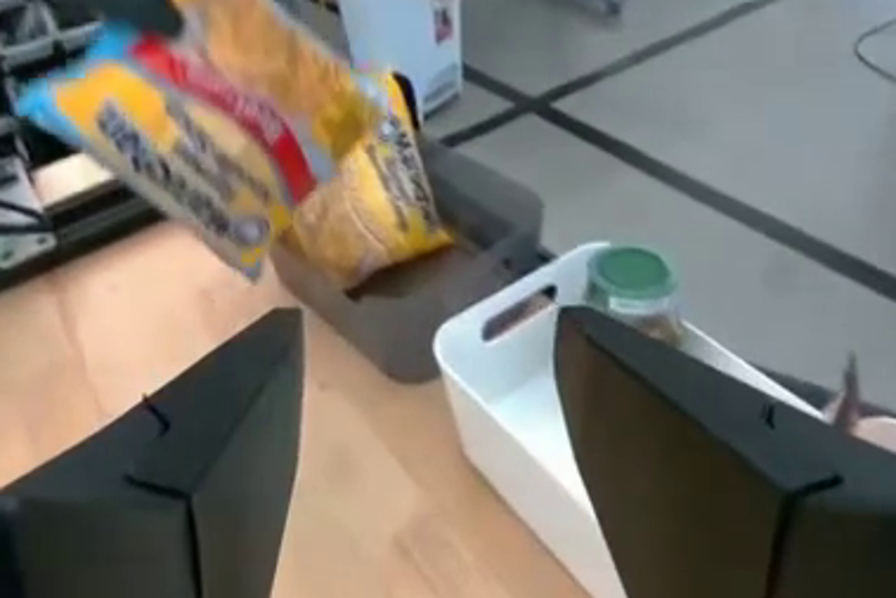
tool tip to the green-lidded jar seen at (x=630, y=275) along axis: 254 mm
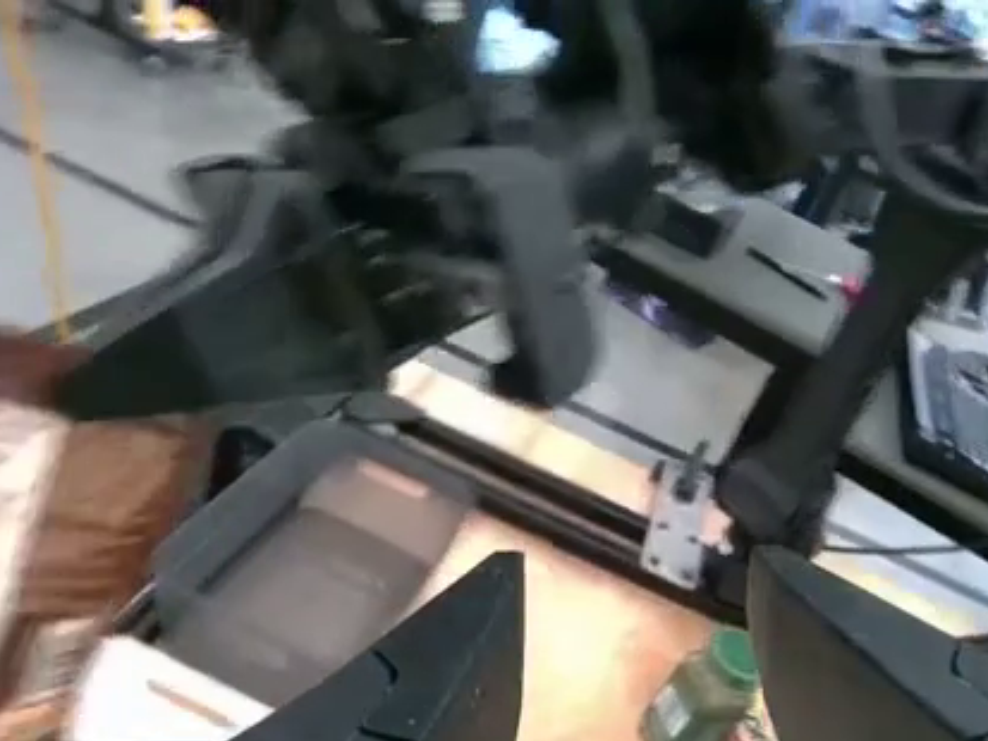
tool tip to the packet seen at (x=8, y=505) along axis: 68 mm
